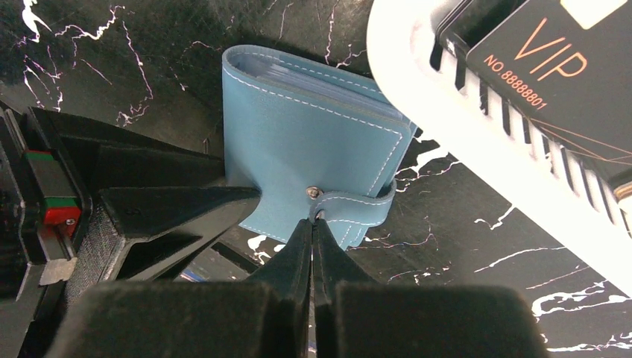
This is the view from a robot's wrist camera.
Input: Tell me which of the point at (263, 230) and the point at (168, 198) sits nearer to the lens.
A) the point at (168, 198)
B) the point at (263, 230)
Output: A
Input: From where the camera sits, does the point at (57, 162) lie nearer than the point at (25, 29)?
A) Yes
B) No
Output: A
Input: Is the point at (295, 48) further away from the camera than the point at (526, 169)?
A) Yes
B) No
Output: A
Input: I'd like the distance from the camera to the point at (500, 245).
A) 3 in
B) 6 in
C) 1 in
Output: B
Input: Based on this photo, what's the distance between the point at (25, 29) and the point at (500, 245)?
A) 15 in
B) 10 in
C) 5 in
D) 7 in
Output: B
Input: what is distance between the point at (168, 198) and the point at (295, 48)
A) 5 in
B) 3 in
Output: B
